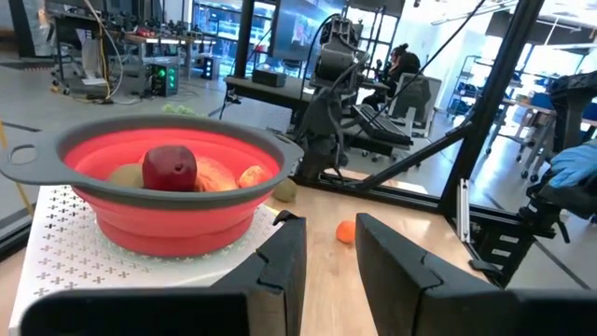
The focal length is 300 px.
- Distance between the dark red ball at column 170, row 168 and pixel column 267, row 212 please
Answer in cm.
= 14
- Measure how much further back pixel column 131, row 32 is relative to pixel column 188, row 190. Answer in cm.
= 396
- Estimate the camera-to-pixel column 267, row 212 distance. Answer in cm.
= 35
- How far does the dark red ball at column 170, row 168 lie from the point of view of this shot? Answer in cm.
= 24
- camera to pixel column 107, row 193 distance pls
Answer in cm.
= 19
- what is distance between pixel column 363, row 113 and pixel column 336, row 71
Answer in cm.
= 78
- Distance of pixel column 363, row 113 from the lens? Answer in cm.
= 130
